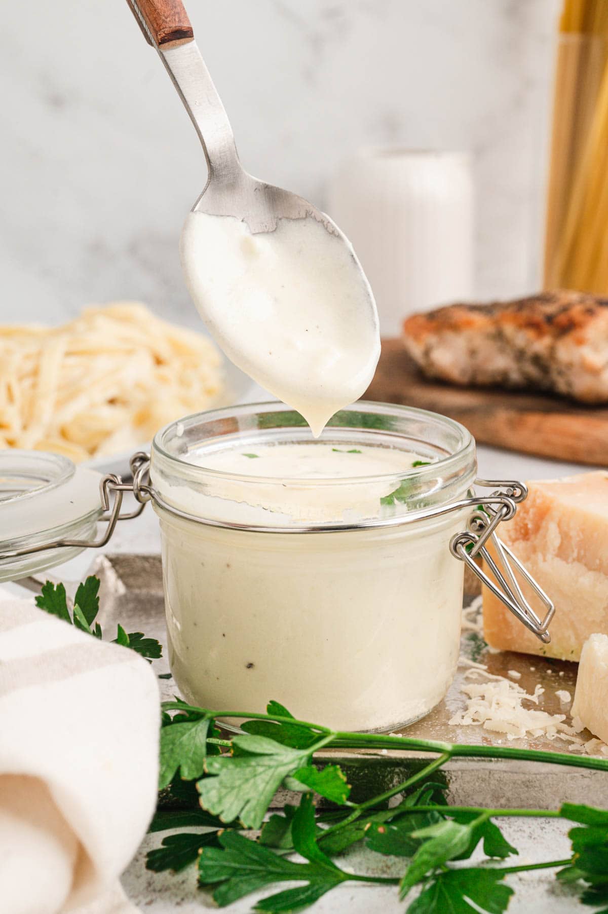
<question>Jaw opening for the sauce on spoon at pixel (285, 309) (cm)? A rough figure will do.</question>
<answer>5cm</answer>
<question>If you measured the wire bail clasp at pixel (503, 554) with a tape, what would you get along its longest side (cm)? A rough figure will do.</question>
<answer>5cm</answer>
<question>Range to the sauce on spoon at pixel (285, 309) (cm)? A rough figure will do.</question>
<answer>47cm</answer>
